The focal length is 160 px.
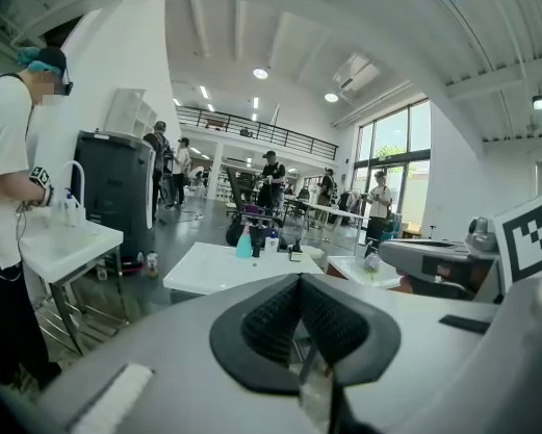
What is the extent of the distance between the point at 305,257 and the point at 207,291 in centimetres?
62.8

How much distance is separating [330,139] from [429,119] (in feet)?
14.788

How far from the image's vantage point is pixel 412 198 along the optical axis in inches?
131.37

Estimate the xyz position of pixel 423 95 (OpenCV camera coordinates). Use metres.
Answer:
(4.212, -3.368, 2.345)

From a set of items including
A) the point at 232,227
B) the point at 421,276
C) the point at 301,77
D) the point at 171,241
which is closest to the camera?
the point at 421,276

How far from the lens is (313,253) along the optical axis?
131.3cm

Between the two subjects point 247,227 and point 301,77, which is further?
point 301,77

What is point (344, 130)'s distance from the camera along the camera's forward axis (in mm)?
6161

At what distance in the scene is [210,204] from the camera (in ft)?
16.952

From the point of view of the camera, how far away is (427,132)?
268.2cm

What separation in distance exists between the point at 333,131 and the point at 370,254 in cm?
750.2

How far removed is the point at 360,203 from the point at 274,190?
13.342 feet

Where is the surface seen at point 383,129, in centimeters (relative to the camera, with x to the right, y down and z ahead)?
(412.1, -321.5, 436.8)

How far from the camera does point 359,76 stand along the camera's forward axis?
3.464 metres

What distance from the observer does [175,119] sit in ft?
11.361

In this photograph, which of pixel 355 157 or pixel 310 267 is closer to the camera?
pixel 310 267

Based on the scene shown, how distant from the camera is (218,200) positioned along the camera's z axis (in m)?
6.453

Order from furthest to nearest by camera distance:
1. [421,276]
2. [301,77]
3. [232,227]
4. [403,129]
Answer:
[301,77] → [403,129] → [232,227] → [421,276]

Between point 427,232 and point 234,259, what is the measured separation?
4151mm

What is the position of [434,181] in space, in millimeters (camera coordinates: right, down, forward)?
(3774, -726, 2441)

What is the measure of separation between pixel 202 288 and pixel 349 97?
24.163ft

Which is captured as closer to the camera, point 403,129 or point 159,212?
point 159,212

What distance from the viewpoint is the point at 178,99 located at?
5.759 metres
